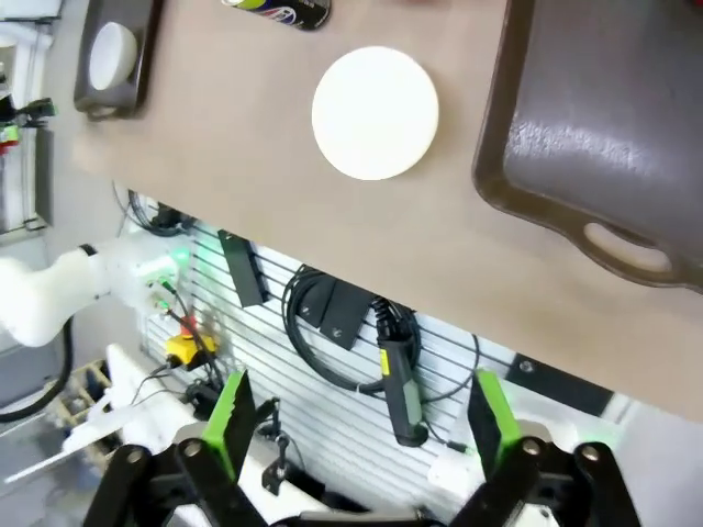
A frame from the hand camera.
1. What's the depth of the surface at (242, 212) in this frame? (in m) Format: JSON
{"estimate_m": 0.472}
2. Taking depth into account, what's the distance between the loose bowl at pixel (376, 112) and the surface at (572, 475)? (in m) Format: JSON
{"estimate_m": 0.288}
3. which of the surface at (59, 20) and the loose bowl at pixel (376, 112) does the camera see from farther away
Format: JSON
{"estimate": "surface at (59, 20)"}
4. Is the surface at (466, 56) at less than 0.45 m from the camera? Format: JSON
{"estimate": true}
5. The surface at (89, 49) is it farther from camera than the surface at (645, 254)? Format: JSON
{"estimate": true}
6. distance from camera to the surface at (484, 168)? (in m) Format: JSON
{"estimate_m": 0.302}
